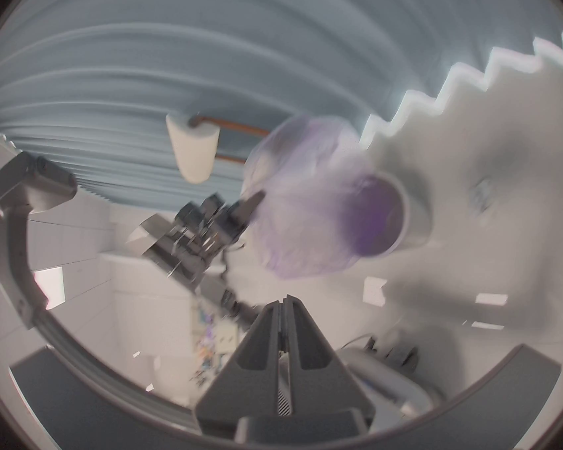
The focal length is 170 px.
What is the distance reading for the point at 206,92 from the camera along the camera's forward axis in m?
0.534

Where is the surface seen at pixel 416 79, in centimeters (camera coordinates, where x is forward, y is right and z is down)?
(35.9, 45.7, -48.6)

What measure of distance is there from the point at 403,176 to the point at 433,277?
0.398m

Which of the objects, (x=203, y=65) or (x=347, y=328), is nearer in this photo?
(x=203, y=65)

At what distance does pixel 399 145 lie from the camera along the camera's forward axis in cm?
60.0

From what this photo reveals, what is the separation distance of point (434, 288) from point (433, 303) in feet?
0.150

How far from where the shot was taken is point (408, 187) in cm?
55.6

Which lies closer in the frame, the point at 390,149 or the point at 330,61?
the point at 330,61

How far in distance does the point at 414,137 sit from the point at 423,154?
0.093 meters

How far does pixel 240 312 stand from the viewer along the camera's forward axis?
19.25 inches

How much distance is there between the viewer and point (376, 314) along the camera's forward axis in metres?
0.576

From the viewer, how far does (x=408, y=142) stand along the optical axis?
562 mm

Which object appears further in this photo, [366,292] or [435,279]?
[366,292]

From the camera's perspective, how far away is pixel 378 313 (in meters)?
0.571

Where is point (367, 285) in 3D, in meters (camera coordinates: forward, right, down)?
(0.646, 0.355, 0.255)

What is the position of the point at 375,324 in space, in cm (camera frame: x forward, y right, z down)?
(56.9, 36.4, 39.4)

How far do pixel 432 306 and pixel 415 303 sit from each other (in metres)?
0.061

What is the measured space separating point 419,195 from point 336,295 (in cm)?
58.2

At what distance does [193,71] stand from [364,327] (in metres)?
1.189

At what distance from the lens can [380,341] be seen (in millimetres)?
526

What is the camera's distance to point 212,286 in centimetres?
48.3
